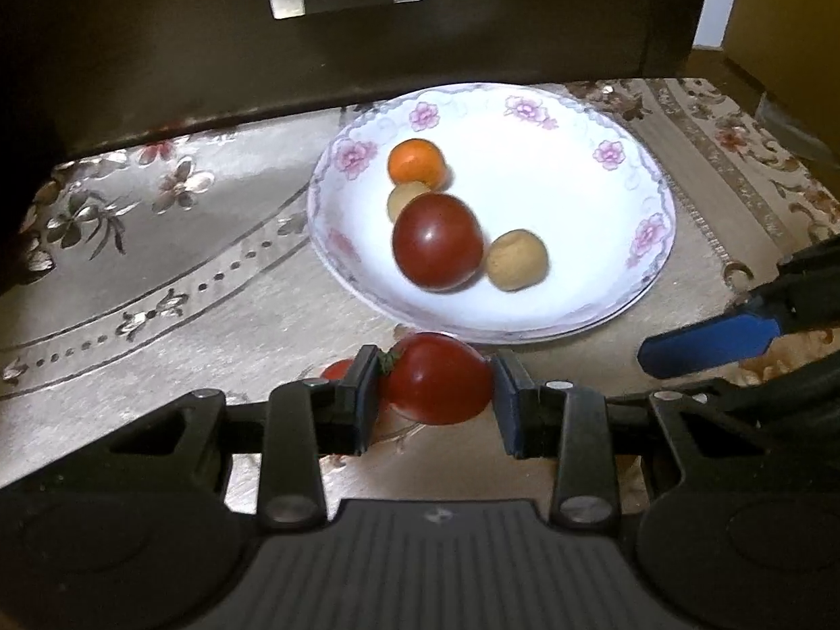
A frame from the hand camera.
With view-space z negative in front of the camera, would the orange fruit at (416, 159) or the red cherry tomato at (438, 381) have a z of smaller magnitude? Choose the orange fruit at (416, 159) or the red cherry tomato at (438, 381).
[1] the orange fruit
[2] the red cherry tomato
2
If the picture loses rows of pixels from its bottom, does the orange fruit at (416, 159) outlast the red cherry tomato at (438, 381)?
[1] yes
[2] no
1
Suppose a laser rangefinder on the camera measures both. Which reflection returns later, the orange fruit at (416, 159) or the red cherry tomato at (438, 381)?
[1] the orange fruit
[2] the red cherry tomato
1
